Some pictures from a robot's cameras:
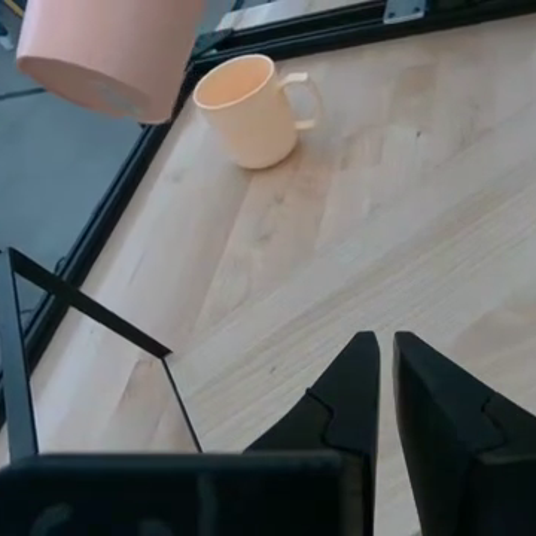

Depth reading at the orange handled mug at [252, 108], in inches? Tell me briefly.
The distance from the camera to the orange handled mug at [252, 108] is 17.9 inches.
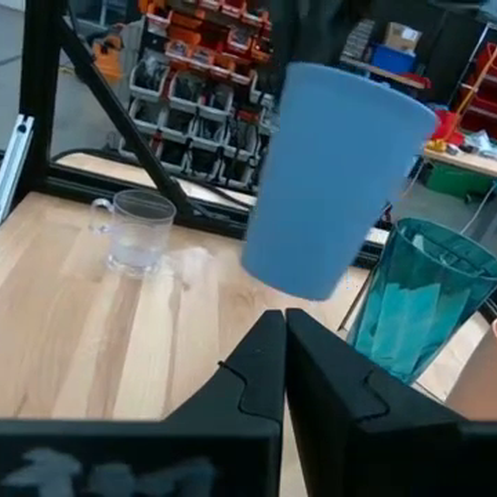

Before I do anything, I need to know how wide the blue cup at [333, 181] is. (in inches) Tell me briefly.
Side to side, the width of the blue cup at [333, 181] is about 2.6 inches.
